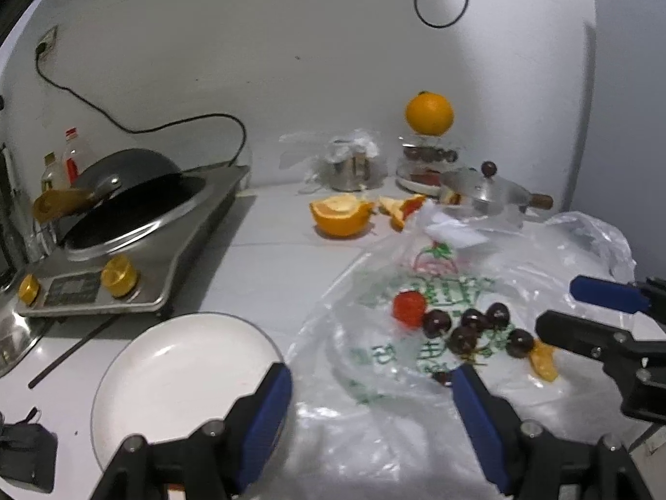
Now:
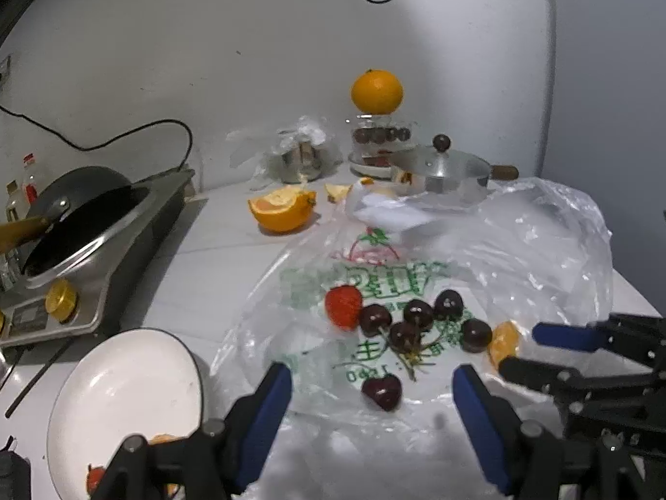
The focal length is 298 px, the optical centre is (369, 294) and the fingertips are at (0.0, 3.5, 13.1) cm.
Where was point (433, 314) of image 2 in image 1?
[486, 322]
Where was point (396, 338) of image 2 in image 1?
[457, 340]
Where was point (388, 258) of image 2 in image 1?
[447, 271]
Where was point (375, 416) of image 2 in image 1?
[442, 404]
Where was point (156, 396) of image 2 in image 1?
[225, 378]
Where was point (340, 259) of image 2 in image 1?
[406, 267]
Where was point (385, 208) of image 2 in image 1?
[450, 226]
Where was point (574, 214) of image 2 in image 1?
[607, 244]
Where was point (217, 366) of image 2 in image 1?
[295, 353]
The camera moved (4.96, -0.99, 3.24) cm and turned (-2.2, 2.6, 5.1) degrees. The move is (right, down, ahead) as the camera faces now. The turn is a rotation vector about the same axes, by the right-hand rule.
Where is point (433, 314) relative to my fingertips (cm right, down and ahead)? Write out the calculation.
Same point in image 1: (486, 322)
Lens distortion: too large to triangulate
Depth by eye ~ 25.2 cm
Right of the camera = (x - centre x) * depth / focal length = (433 - 369) * 25.2 / 298 = 5.4 cm
Down from the camera = (y - centre y) * depth / focal length = (314 - 294) * 25.2 / 298 = 1.7 cm
From the fingertips = (right, down, depth) - fingertips = (5.4, 1.7, 25.2) - (0.0, 3.5, 13.1) = (5.4, -1.8, 12.1) cm
Between the fingers? no
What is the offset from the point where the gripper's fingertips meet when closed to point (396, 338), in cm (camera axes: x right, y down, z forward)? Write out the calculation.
Same point in image 1: (457, 340)
Lens distortion: too large to triangulate
Depth by eye ~ 23.1 cm
Right of the camera = (x - centre x) * depth / focal length = (396 - 369) * 23.1 / 298 = 2.1 cm
Down from the camera = (y - centre y) * depth / focal length = (338 - 294) * 23.1 / 298 = 3.4 cm
From the fingertips = (right, down, depth) - fingertips = (2.1, 3.4, 23.1) - (0.0, 3.5, 13.1) = (2.1, -0.1, 10.0) cm
Between the fingers? no
